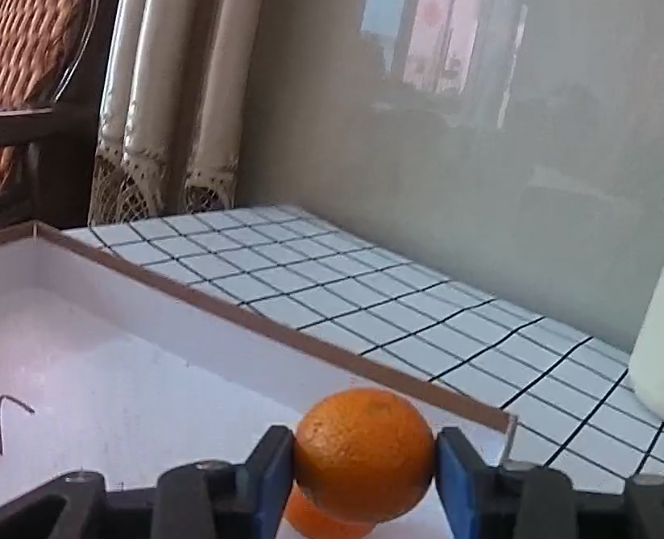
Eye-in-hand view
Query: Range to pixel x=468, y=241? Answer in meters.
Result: 0.594 m
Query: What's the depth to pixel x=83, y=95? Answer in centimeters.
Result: 79.2 cm
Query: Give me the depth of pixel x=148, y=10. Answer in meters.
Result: 0.656 m
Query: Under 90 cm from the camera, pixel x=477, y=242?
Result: yes
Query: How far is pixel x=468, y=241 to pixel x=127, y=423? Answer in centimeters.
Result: 40.9 cm
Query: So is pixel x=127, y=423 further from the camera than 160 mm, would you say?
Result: yes
